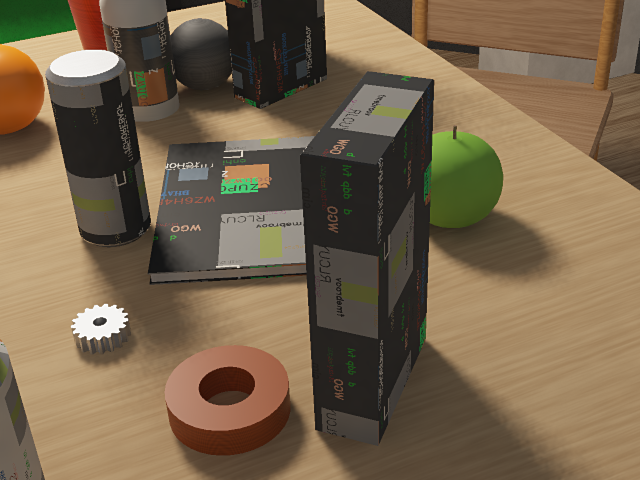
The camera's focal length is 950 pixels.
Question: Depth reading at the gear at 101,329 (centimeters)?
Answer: 59.0

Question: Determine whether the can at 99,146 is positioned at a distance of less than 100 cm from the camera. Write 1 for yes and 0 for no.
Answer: 1

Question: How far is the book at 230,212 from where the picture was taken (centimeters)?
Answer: 70.2

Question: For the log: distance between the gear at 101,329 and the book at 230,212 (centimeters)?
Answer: 15.3

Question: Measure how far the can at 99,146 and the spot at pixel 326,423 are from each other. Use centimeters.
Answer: 25.3

